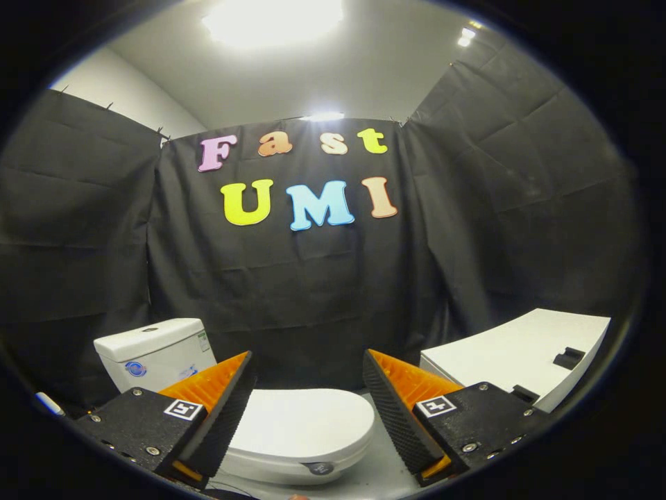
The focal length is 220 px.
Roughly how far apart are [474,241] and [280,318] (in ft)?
3.68

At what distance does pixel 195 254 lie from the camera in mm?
1087

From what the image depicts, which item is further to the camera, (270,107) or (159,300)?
(270,107)

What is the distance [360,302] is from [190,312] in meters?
0.97

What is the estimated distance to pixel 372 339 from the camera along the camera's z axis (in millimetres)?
1186

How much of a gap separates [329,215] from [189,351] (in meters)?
1.04

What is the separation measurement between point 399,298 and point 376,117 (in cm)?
234.7

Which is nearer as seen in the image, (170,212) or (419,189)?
(170,212)

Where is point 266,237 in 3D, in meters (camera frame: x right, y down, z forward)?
(-0.366, -0.078, 1.190)

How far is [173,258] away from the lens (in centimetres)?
103.8

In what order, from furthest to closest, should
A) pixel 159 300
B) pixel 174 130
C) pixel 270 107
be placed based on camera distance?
pixel 270 107
pixel 174 130
pixel 159 300

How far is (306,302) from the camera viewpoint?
1168mm

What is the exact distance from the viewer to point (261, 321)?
1.12 meters

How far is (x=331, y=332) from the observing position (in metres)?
1.16

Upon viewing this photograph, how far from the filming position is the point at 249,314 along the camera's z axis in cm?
111.7

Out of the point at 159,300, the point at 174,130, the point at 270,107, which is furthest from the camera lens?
the point at 270,107

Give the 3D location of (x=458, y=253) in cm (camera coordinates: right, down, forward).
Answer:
(67.6, 1.6, 106.7)

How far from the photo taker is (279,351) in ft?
3.65

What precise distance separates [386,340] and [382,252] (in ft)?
1.97

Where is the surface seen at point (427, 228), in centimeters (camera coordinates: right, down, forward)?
(57.3, -14.6, 126.0)

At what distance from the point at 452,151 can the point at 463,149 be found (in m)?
0.09

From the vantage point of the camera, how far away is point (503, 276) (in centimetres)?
79.3

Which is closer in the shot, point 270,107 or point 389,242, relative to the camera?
point 389,242
